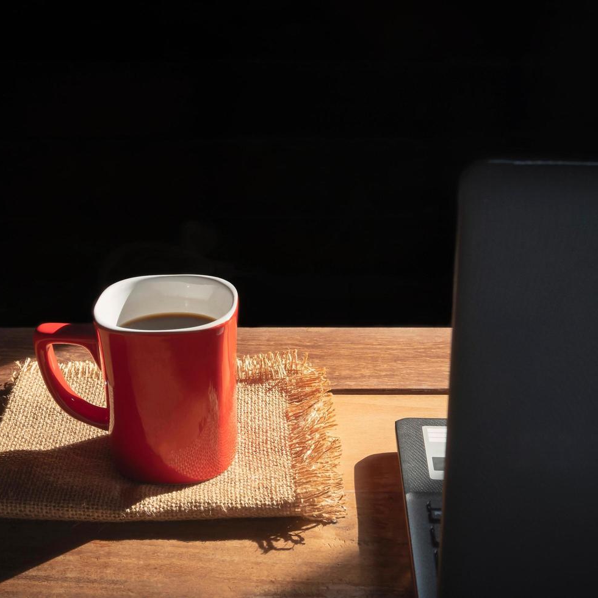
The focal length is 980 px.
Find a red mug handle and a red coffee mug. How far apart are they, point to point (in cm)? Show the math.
Red mug handle: at (57, 376), depth ≈ 57.8 cm
Red coffee mug: at (157, 376), depth ≈ 53.8 cm
Offset in the image plane ≈ 6.6 cm
Depth offset = 57.8 - 53.8 = 4.0 cm
Distance = √(offset in the image plane² + depth offset²) = √(6.6² + 4.0²) = 7.7 cm
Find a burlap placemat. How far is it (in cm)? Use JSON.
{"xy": [98, 493], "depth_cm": 55.8}
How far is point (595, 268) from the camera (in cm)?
38.6
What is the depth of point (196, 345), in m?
0.537
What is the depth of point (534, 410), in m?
0.406
